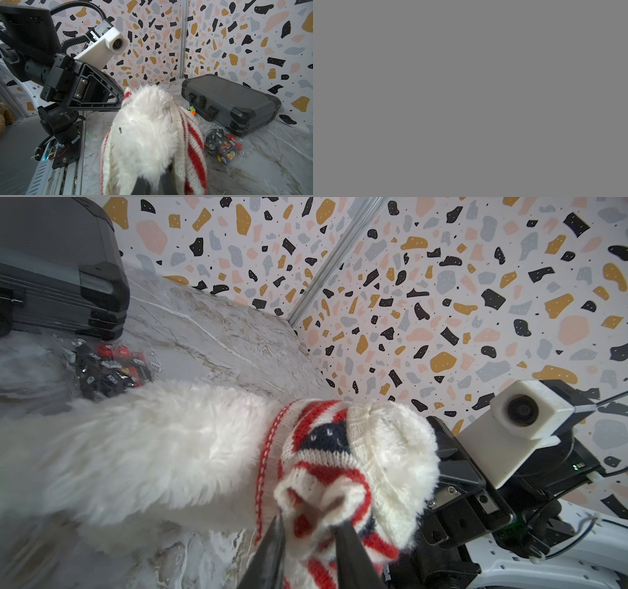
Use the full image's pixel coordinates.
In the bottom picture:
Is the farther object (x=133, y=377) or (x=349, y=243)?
(x=349, y=243)

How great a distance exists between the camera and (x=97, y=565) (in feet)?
0.667

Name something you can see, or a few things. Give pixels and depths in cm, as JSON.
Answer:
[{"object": "sweater", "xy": [322, 462], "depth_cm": 10.3}, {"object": "bare fur", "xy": [152, 450], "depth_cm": 10.3}]

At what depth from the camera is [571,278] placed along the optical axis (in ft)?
1.711

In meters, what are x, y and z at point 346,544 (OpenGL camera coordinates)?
(0.012, -0.045, -0.075)

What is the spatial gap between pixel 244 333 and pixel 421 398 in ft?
1.831

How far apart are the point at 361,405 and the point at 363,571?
75mm

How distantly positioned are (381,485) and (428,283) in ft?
2.454

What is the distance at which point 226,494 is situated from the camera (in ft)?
0.390

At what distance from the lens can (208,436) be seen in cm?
11.5

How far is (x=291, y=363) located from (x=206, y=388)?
0.556m

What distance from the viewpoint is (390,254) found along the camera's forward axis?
711 mm

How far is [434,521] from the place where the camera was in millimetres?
193

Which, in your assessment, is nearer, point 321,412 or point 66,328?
point 321,412

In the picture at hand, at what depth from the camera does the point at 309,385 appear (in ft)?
2.177

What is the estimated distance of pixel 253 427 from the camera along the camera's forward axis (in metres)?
0.128

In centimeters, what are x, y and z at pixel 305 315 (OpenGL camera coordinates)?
(-1.8, 33.0, -88.6)
